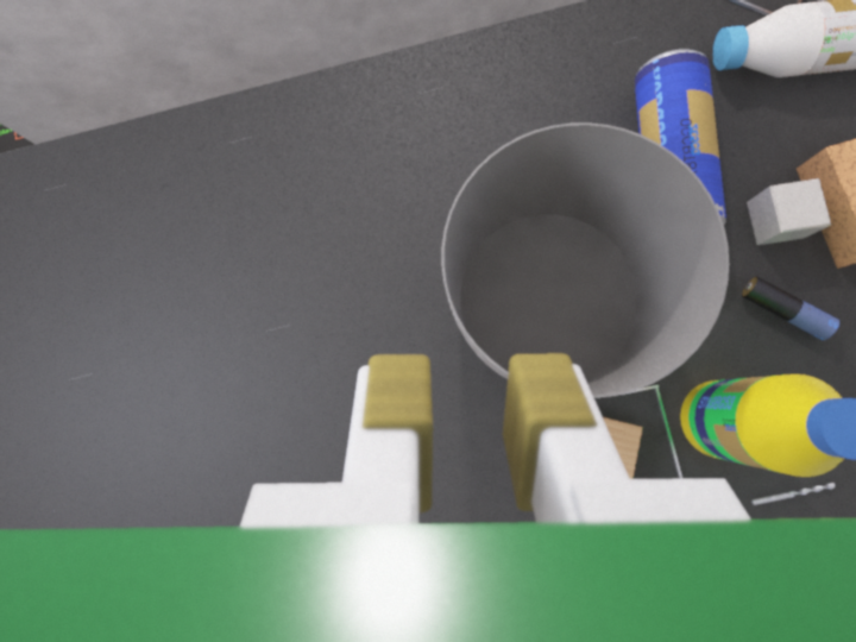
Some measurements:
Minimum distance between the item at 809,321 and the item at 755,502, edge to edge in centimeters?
10.5
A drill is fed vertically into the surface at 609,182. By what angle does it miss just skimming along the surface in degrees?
4
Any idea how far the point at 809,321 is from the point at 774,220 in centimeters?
7.9
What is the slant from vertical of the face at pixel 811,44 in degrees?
50
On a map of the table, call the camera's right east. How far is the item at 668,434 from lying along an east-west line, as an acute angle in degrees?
78
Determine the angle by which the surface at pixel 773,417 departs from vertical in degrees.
29
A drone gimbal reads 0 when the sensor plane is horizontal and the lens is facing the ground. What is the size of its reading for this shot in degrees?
9
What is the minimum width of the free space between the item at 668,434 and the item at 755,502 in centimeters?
4.7
